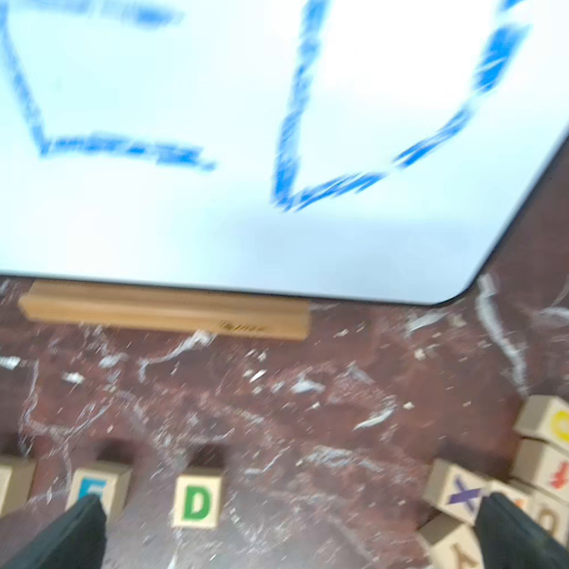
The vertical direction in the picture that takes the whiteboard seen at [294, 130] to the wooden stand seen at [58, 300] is down.
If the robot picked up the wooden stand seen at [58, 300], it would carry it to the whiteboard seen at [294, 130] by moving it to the right in the frame.
